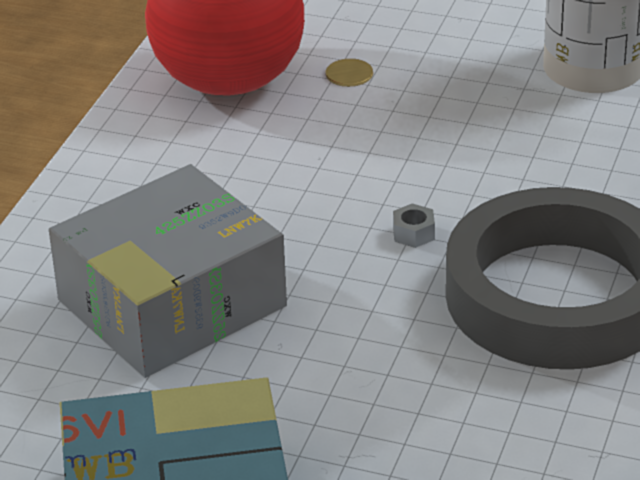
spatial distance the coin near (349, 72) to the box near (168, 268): 9 in
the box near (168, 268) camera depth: 34 in
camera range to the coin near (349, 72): 42 in
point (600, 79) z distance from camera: 41 in
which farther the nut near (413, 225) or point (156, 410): the nut near (413, 225)
